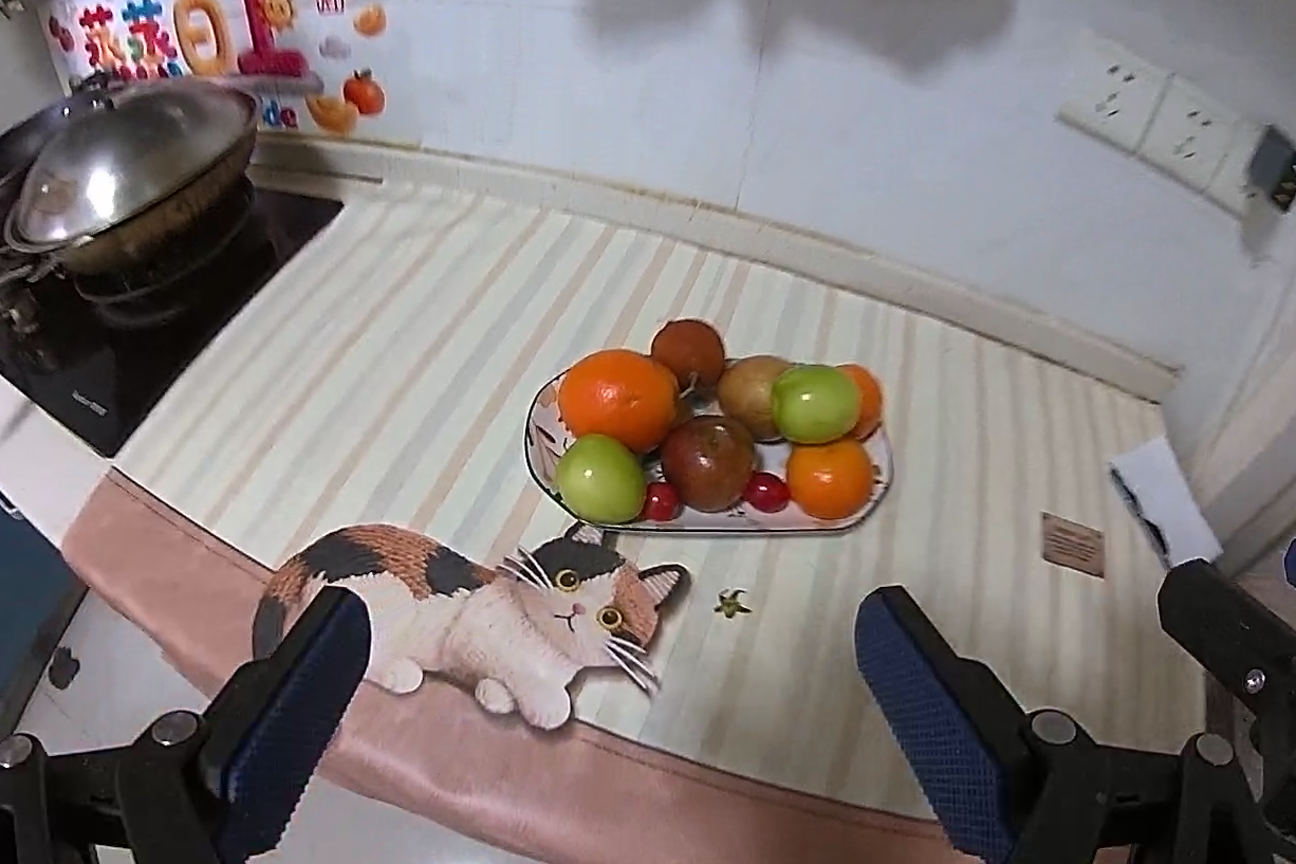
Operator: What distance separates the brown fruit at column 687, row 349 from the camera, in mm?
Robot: 469 millimetres
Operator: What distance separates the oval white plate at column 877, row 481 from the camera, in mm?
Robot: 453 millimetres
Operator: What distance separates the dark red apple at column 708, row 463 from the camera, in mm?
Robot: 418 millimetres
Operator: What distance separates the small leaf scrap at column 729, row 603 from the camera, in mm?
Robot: 416 millimetres
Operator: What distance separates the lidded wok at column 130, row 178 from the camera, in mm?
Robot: 456 millimetres
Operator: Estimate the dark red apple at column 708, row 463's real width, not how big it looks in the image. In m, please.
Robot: 0.061 metres
